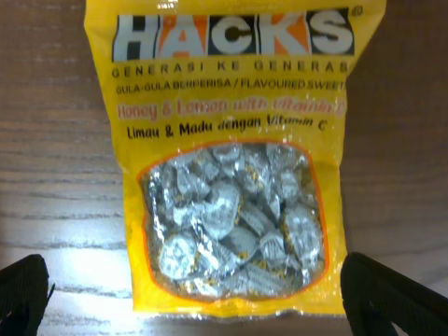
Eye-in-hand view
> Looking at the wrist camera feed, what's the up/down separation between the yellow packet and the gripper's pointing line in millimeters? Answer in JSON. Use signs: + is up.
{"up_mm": 56}
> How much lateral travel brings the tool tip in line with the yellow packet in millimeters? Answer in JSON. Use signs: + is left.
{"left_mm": -12}
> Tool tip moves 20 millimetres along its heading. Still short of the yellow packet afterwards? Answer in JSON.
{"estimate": true}
